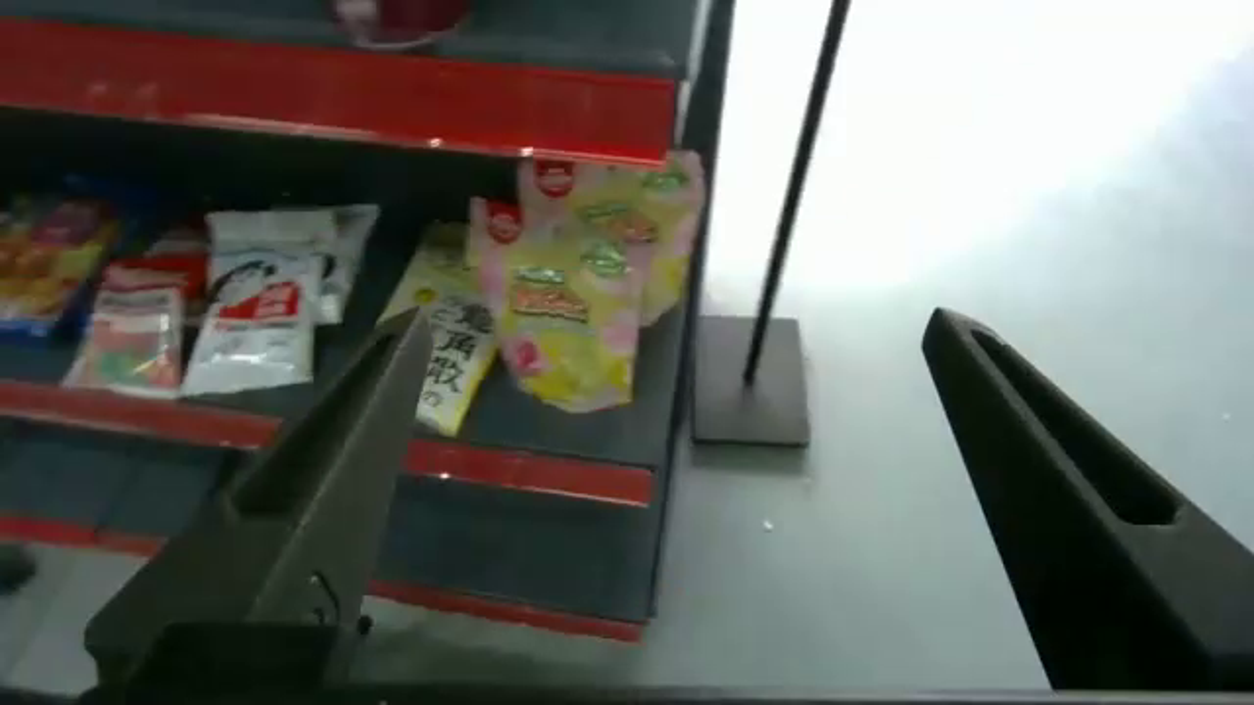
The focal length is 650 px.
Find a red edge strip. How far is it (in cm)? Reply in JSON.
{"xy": [163, 77], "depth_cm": 31.7}
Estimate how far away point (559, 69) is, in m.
0.289
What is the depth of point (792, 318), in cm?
139.7
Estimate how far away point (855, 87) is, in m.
1.782
